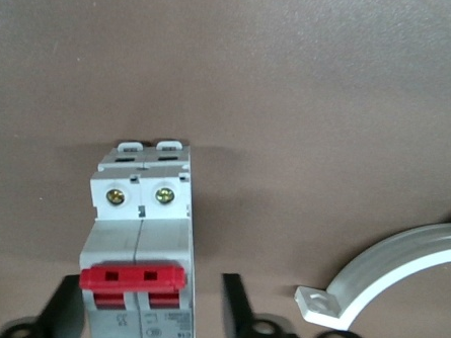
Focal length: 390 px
Q1. On the wrist camera, does the arm need to shift up or down to be pointed dead at the circuit breaker at pixel <139, 260>?
A1. Move up in the image.

